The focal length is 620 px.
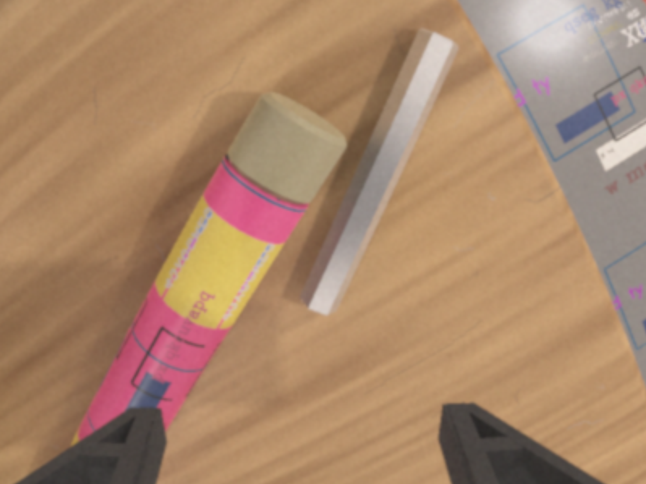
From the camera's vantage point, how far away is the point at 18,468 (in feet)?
0.46

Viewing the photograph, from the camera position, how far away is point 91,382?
0.13 m

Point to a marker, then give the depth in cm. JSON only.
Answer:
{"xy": [219, 259], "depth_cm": 10.3}

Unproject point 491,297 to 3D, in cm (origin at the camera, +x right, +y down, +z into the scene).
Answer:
(3.4, 1.1, 12.3)

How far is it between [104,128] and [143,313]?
0.117 feet

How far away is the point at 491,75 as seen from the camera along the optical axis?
10.9cm

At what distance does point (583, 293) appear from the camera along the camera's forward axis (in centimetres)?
12.3

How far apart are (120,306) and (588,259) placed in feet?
0.32

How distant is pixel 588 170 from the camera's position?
0.91 metres

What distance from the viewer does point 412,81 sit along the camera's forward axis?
103 millimetres

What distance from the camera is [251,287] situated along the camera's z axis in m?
0.11

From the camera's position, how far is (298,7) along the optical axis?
10.5 cm

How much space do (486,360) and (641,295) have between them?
1.00 meters

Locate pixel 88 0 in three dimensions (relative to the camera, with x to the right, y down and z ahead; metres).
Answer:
(-0.043, -0.045, 0.103)
